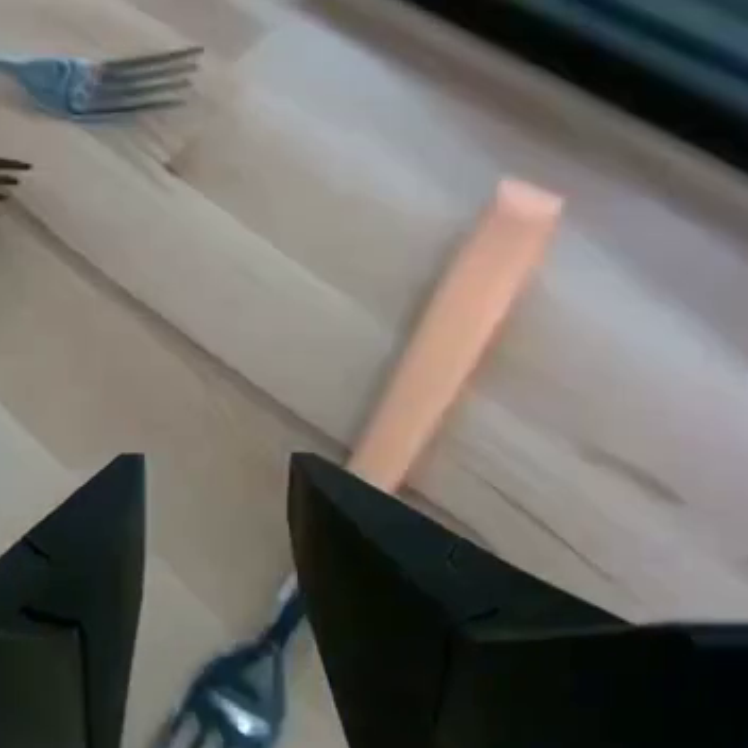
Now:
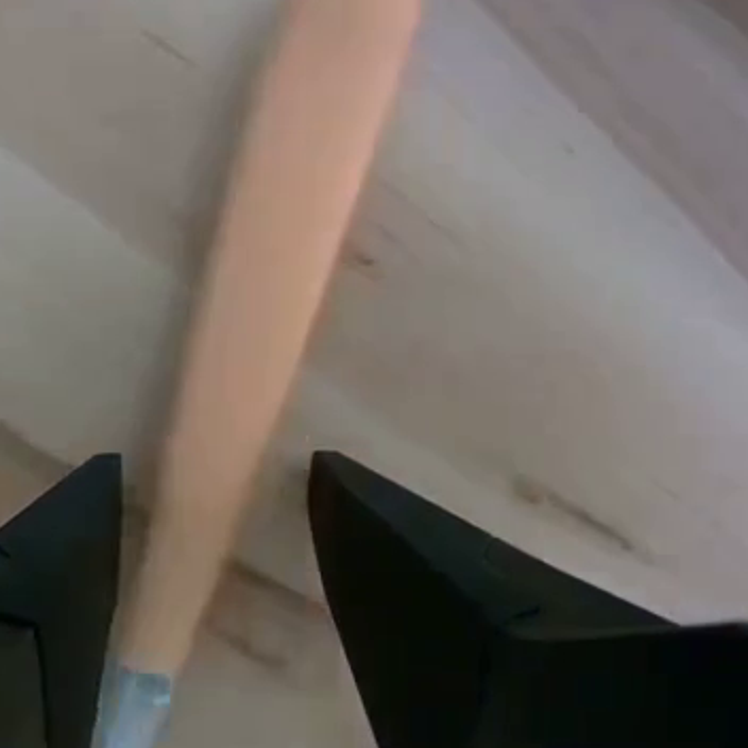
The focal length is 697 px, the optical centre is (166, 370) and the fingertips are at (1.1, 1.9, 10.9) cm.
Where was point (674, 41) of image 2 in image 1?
[669, 225]
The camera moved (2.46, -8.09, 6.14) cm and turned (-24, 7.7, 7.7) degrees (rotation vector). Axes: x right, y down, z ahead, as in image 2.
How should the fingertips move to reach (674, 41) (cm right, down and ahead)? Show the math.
In image 1: (669, 225)
Lens distortion: small
Corrected for the turn = (669, 225) rotated by (24, -7.7, -7.7) degrees = (580, -174)
Parallax in y = -174 - 41 = -215 px
Pixels from centre = -174 - 370 = -544 px
Depth = (focal length × move down - pixels from centre × move ahead) / parallax = (697 × (-8.09) - (-544) × 6.14) / (-215) = (-5638.73 - (-3340.16)) / (-215) = -2298.57 / (-215) = 10.7 cm
Right of the camera = (x - centre x) × depth / focal length = (674 - 166) × 10.7 / 697 = 7.8 cm
Down from the camera = (y - centre y) × depth / focal length = (41 - 370) × 10.7 / 697 = -5.1 cm
Offset = (right, down, depth) - fingertips = (7.8, -5.1, 10.7) - (1.1, 1.9, 10.9) = (6.7, -7.0, -0.2) cm
Between the fingers? no
